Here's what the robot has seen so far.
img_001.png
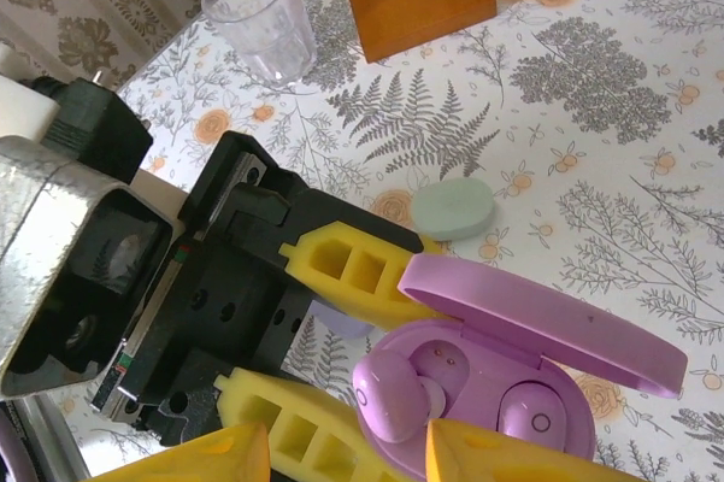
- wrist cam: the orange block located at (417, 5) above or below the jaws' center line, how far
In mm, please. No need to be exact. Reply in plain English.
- You need 105 millimeters up.
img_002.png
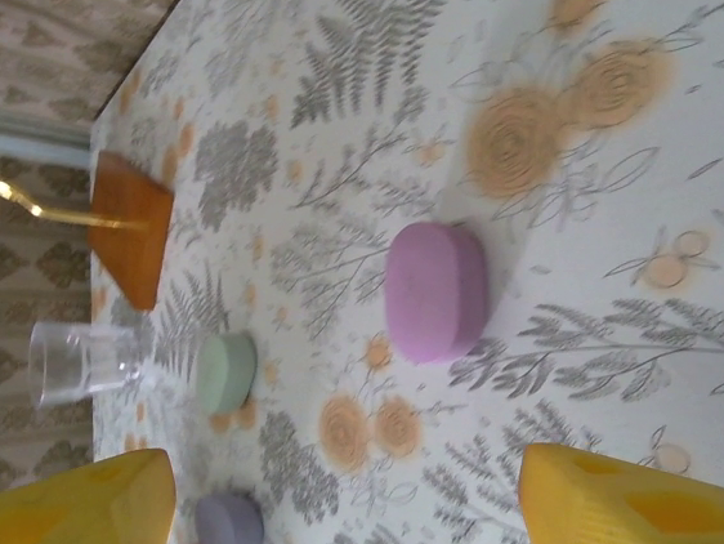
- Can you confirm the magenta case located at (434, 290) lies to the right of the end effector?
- Yes.
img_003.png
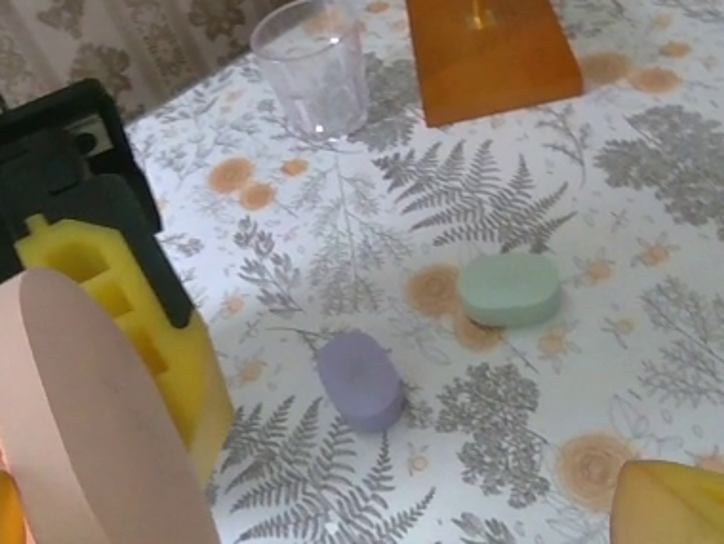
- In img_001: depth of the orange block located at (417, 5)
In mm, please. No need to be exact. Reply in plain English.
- About 425 millimeters.
